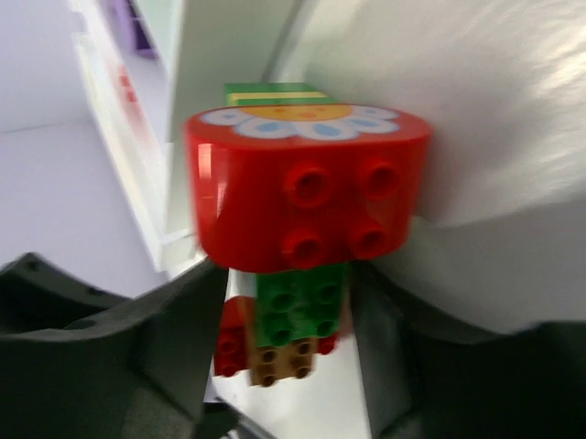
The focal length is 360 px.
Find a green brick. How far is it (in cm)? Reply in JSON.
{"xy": [298, 302], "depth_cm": 12.1}
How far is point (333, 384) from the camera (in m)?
0.21
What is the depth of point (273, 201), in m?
0.08
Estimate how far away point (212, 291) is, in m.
0.12
